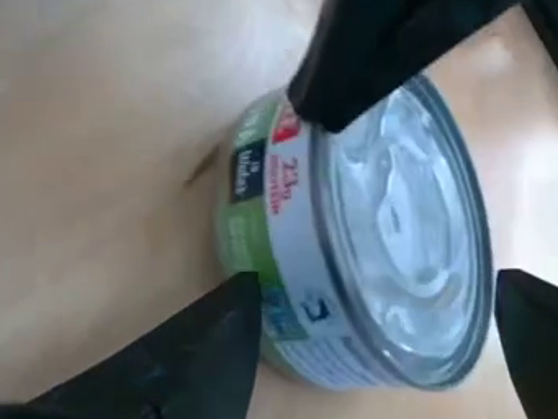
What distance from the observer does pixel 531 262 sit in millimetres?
268

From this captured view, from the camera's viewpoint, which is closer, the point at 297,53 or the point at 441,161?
the point at 441,161

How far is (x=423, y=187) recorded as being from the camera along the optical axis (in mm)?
140

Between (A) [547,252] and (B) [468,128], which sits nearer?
(B) [468,128]

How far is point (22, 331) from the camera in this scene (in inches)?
4.01

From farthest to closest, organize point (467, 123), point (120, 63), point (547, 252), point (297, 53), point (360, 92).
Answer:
point (547, 252), point (467, 123), point (297, 53), point (120, 63), point (360, 92)

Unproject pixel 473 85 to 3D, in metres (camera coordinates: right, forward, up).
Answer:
(0.101, 0.270, 0.064)

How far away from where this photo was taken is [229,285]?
0.324 feet

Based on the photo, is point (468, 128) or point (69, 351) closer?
point (69, 351)

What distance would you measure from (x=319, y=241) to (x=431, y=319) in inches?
1.62

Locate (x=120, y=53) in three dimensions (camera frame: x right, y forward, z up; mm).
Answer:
(-38, 132, 37)

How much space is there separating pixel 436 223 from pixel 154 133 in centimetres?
7.5

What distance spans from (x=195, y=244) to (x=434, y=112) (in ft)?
0.254

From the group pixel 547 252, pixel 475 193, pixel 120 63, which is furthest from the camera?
pixel 547 252

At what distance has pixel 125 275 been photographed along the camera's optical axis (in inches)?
4.66

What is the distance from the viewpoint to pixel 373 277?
0.114 m

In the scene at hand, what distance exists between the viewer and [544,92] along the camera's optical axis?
13.61 inches

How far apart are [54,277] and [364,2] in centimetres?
7.8

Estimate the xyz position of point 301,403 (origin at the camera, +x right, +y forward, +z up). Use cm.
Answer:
(0.6, 14.3, -5.2)

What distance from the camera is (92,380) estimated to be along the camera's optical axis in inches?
2.62

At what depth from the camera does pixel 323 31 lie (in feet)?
0.320

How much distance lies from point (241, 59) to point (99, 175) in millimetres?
61

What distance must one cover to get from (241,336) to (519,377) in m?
0.051
